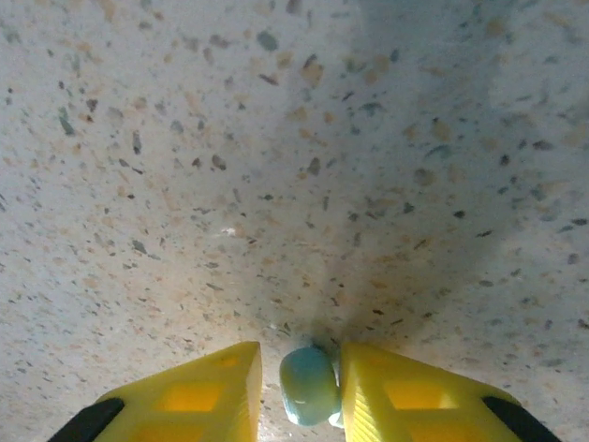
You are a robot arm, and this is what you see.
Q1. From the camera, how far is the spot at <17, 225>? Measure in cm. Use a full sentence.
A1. From the lens, the spot at <17, 225> is about 9.8cm away.

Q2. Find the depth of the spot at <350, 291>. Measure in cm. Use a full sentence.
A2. In this image, the depth of the spot at <350, 291> is roughly 8.2cm.

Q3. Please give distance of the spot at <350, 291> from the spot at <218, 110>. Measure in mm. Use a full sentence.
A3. The straight-line distance between the spot at <350, 291> and the spot at <218, 110> is 47mm.

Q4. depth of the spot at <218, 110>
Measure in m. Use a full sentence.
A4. The estimated depth of the spot at <218, 110> from the camera is 0.066m.

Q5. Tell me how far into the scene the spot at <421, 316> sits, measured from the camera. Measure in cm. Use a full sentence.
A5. From the viewpoint of this photo, the spot at <421, 316> is 8.1cm away.

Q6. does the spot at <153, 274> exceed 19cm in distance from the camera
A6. No.

